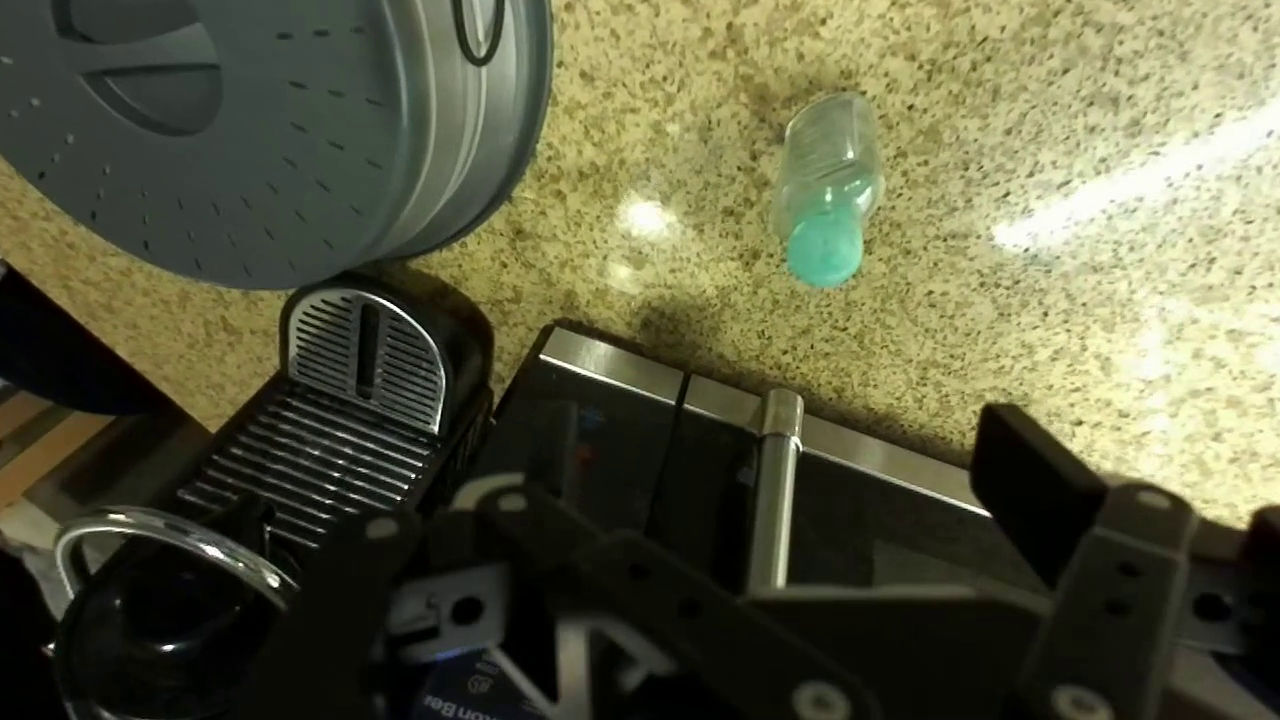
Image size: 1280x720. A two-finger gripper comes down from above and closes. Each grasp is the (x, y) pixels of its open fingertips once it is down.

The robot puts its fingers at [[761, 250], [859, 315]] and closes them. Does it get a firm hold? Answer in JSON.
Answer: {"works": false, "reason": "slips"}

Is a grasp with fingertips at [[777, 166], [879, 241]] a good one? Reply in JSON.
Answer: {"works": true}

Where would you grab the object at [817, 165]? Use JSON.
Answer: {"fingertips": [[747, 204], [909, 201]]}

